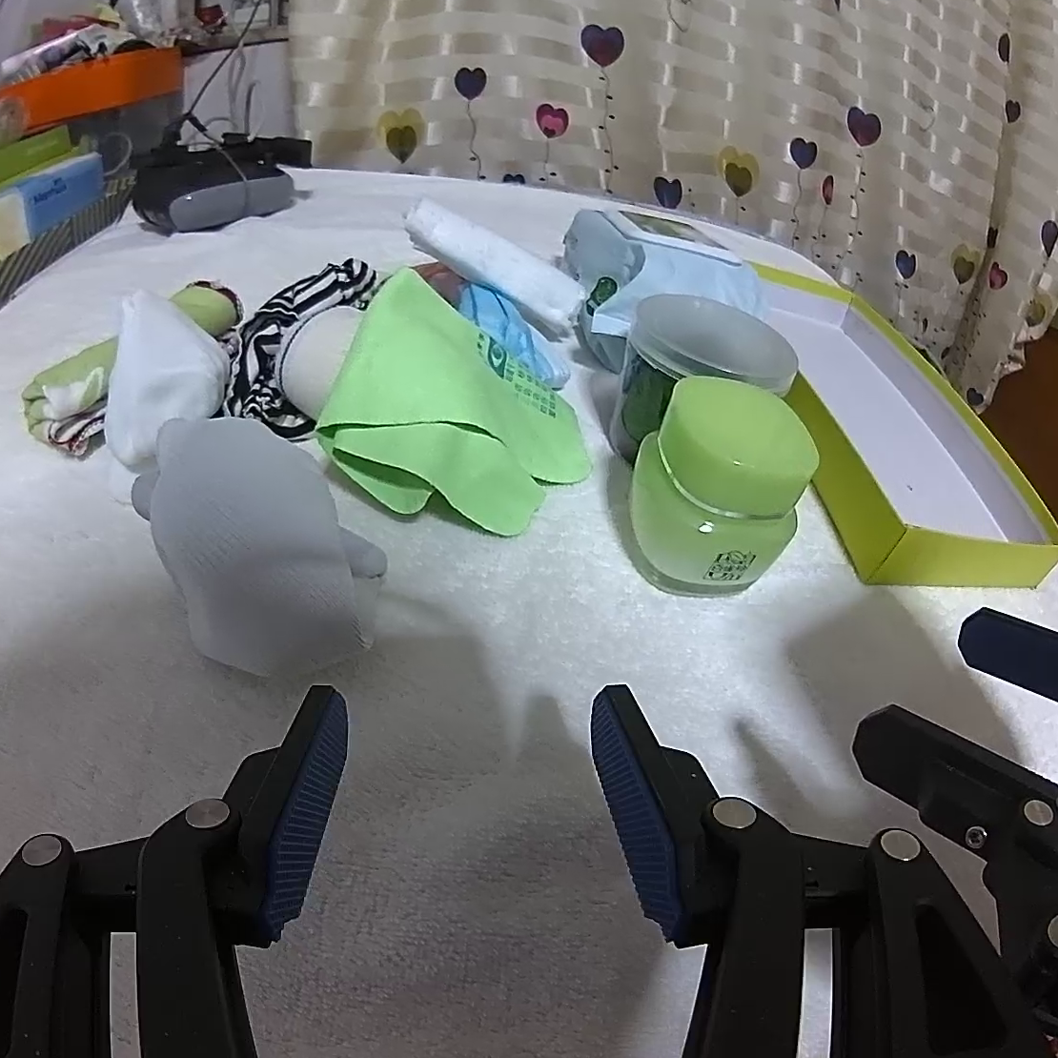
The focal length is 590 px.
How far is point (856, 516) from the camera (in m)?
0.203
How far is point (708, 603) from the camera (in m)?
0.188
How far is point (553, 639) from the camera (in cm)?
17.4
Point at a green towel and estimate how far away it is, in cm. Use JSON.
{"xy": [431, 407], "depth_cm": 18.3}
